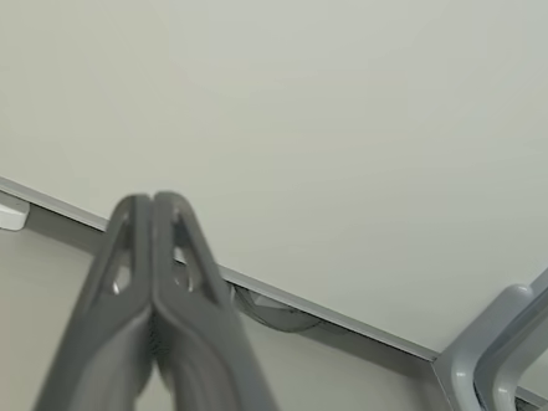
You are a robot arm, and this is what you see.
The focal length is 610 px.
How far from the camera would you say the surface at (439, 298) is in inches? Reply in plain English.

That's 37.1 inches.

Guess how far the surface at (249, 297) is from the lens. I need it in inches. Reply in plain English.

It's about 37.2 inches away.

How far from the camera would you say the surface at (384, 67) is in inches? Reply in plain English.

It's 29.0 inches away.

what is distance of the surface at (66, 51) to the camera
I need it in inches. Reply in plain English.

It's roughly 27.0 inches from the lens.

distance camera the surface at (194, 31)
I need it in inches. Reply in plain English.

Its depth is about 27.1 inches.

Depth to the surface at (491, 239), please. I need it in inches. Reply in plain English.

Around 34.9 inches.

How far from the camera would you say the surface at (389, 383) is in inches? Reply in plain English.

The depth is 40.1 inches.

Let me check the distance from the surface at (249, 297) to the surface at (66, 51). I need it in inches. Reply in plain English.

It's about 18.1 inches.

